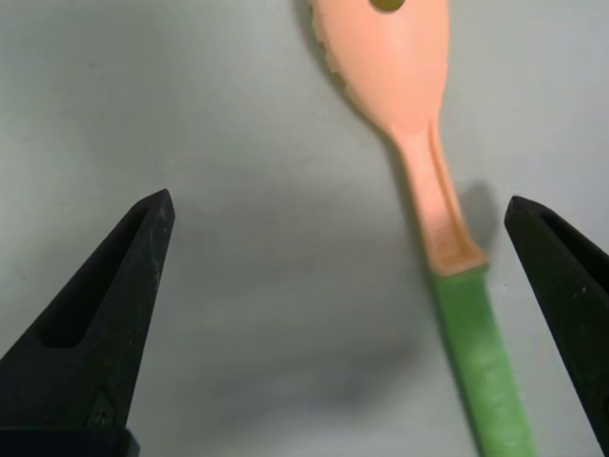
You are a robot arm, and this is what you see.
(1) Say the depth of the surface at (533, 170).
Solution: 5.3 inches.
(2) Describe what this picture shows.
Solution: A utensil with an orange head and a green handle end lies on a plain grey surface, with dark gripper jaws on the left and right.
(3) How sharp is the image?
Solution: Somewhat soft and slightly blurry.
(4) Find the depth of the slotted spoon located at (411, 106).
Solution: 4.9 inches.
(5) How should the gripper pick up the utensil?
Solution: Close the jaws across its narrow handle, gripping from the two long sides.
